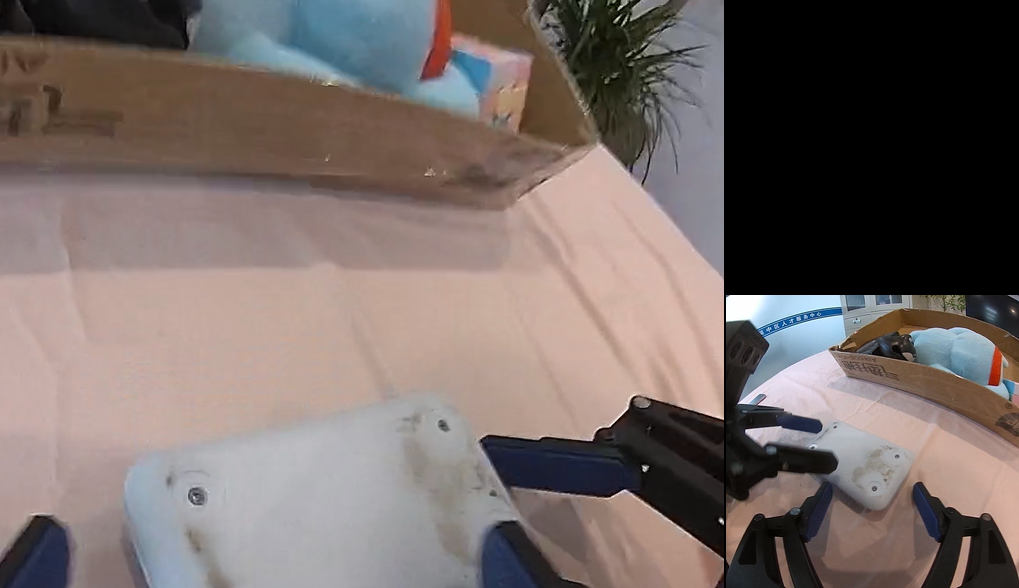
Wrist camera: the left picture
What depth does the camera see the cardboard box seen at <124, 132> at? In centimeters, please. Format: JSON
Answer: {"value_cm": 18.1}
What depth does the camera see point <348, 379> at? In centimeters, please. Format: JSON
Answer: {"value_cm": 19.1}
What depth does the camera see point <638, 237> at? In centimeters, please. Format: JSON
Answer: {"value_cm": 50.2}
What depth does the camera see point <633, 376> at? In centimeters, please. Format: JSON
Answer: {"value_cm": 29.8}
What depth does the camera see point <575, 103> at? In centimeters, please. Format: JSON
Answer: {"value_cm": 32.4}
What depth does the camera see point <556, 71> at? In centimeters, please. Format: JSON
Answer: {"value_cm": 33.4}
